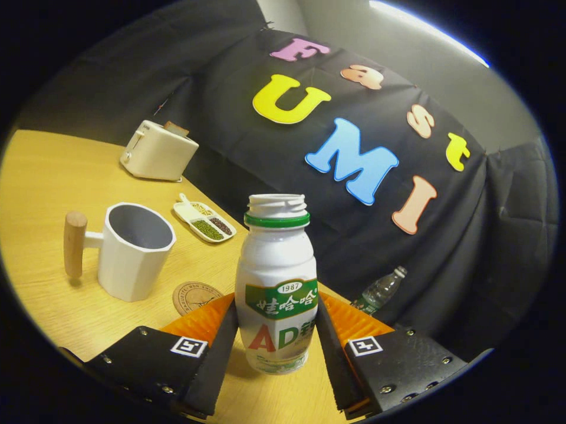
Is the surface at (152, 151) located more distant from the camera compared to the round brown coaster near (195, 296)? yes
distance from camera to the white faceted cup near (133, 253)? The camera is 12 cm from the white faceted cup near (133, 253).
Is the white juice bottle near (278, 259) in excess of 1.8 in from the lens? yes
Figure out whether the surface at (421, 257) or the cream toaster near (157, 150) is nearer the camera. Looks like the cream toaster near (157, 150).
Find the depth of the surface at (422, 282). The surface at (422, 282) sits about 68 cm away.
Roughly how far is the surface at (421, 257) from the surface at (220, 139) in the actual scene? Roughly 114 cm.
